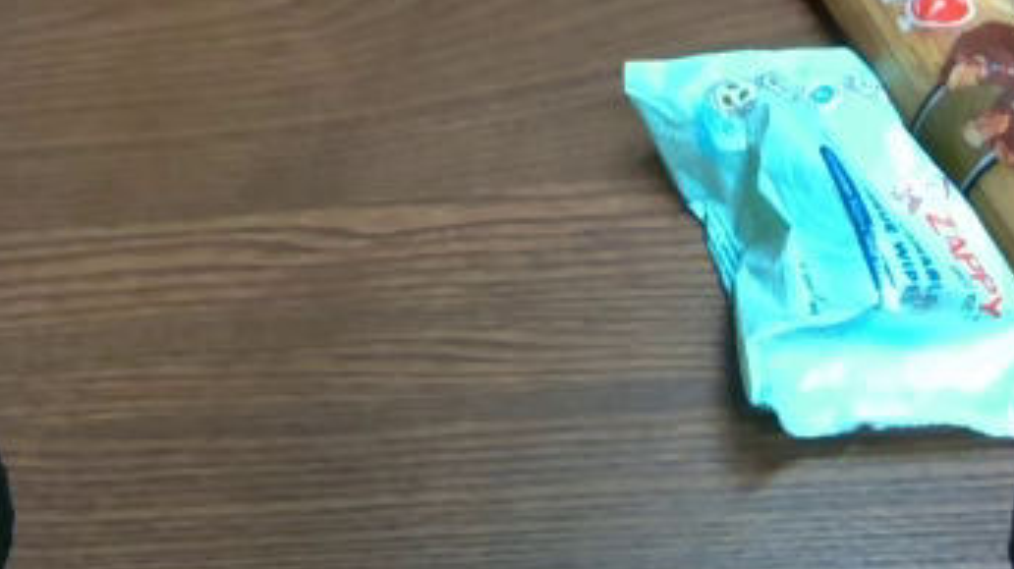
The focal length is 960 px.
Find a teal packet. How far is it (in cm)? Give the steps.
Position in the image: (891, 334)
Edge pixels: (733, 298), (969, 205)
Apparent size = sqrt((969 - 733)^2 + (298 - 205)^2) = 254 px
Actual size: about 6.7 cm
Distance = focal length * actual size / apparent size = 960 * 6.7 / 254 = 25.3 cm
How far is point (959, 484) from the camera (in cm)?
22.9
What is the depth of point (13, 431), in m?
0.265
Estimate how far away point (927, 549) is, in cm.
21.9
